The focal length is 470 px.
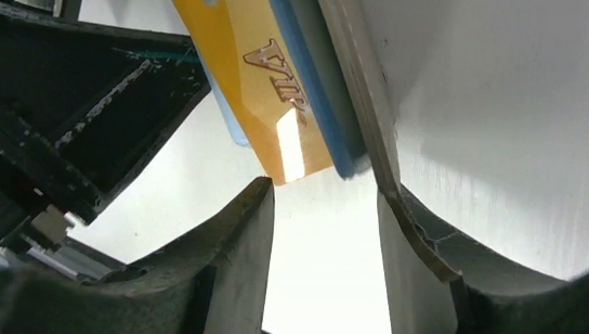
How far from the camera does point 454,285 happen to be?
65mm

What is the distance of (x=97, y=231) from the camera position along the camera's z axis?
14.43 inches

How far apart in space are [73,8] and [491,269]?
0.212 metres

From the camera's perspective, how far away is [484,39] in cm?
13.0

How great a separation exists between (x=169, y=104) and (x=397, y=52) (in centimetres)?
8.5

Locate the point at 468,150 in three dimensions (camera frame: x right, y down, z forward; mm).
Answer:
(56, -5, 147)

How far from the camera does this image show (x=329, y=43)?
10.6 centimetres

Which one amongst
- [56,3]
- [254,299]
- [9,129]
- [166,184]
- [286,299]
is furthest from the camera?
[166,184]

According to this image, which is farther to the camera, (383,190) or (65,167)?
(65,167)

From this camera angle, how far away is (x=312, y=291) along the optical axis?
22.8 cm

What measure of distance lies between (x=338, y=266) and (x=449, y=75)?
0.338 ft

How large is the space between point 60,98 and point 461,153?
0.428ft

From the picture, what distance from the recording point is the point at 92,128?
0.158 m

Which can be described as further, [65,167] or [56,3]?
[56,3]

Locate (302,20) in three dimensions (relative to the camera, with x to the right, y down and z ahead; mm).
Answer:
(2, -33, 104)

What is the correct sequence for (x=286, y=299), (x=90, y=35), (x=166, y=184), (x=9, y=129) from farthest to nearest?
(x=166, y=184) > (x=286, y=299) > (x=90, y=35) > (x=9, y=129)

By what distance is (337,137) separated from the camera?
0.115m

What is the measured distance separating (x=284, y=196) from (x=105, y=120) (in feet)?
0.278

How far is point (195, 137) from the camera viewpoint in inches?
9.47

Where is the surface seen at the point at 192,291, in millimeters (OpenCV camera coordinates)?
(-14, 17, 67)

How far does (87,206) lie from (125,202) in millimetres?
175

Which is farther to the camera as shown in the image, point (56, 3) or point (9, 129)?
point (56, 3)

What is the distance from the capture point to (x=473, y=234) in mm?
158
